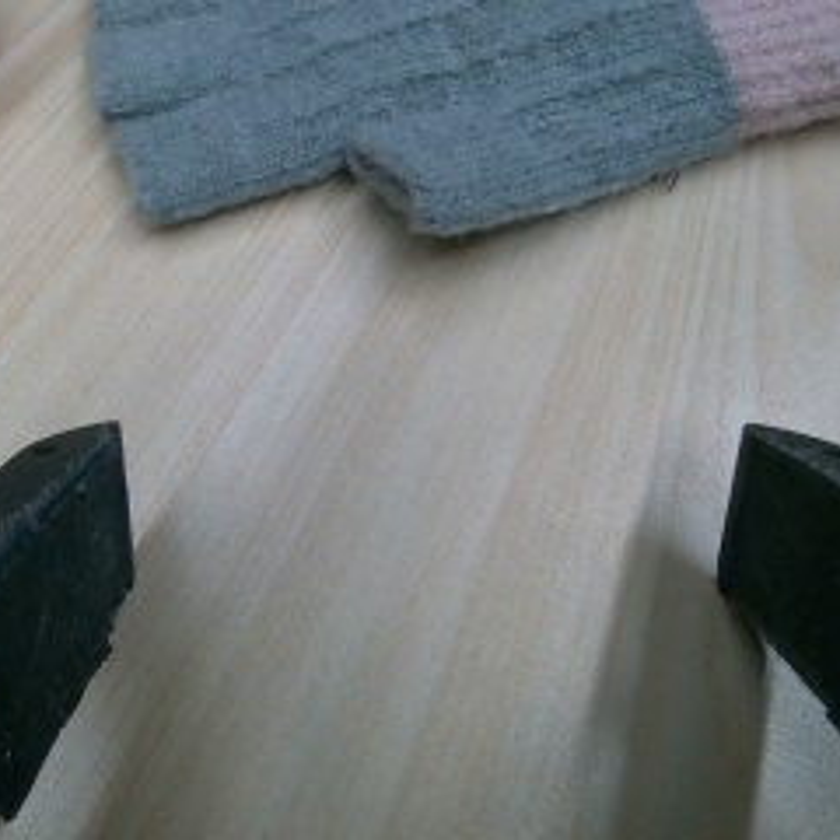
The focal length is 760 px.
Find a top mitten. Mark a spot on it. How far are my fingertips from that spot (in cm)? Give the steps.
Where the fingertips would meet: at (425, 470), depth ≈ 11.4 cm
Top mitten: at (502, 110), depth ≈ 13.1 cm
Forward = object depth − fingertip depth = 13.1 − 11.4 = 1.7 cm
Right of the fingertips ≈ 1.5 cm
Down from the fingertips ≈ -6.1 cm
Distance = √(forward² + right² + down²) = √(1.7² + 1.5² + (-6.1)²) = 6.5 cm
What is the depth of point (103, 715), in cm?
9.5
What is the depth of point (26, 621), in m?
0.07
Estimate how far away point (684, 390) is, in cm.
11.7
